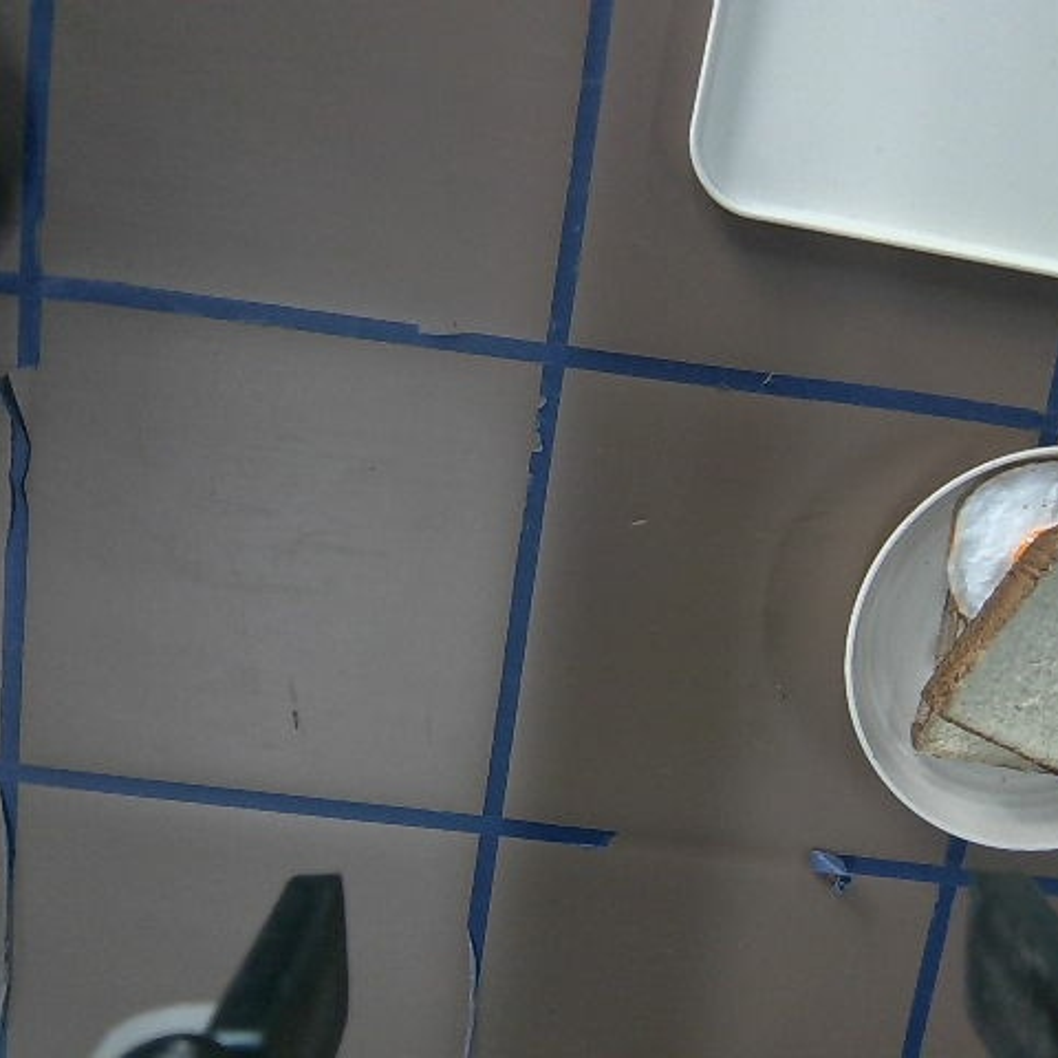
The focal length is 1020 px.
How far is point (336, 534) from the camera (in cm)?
49.1
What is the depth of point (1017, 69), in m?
0.459
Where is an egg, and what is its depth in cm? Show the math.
Location: (1015, 505)
Edge pixels: (973, 491), (1026, 541)
Span in pixels = sqrt((1026 - 973)**2 + (541 - 491)**2) = 73 px
True span ~ 3.4 cm
Distance from the camera = focal length * true span / span in pixels = 1020 * 3.4 / 73 = 47.5 cm
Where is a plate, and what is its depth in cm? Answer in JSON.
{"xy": [990, 805], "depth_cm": 51.3}
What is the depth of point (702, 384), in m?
0.482
